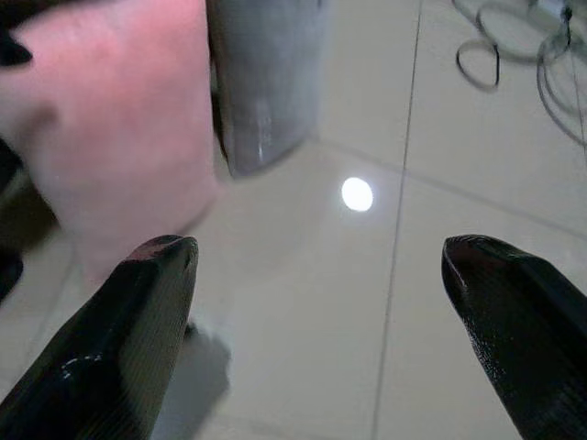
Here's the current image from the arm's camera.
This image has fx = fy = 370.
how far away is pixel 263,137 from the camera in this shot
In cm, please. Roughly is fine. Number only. 65
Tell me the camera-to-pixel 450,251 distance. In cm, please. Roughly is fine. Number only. 10
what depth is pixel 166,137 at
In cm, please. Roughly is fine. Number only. 43
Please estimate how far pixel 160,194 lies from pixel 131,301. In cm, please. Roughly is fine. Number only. 45
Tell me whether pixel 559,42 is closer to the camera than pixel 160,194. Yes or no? No
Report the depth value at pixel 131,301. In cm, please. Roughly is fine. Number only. 7
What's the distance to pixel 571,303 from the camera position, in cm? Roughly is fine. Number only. 7
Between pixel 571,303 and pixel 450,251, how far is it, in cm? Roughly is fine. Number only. 4
